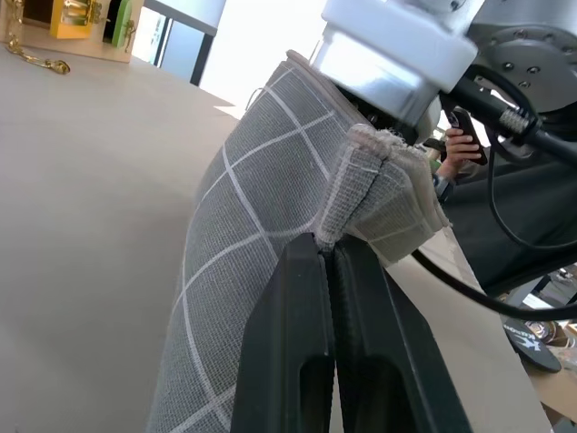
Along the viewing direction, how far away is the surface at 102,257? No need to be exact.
16 cm
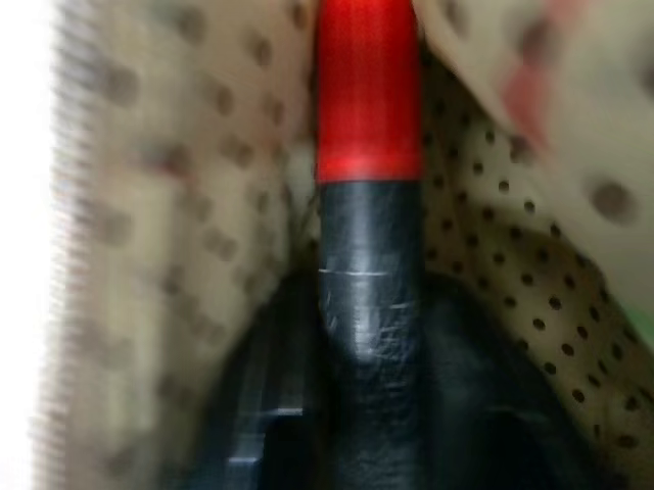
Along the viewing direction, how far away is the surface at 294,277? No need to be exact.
8 cm
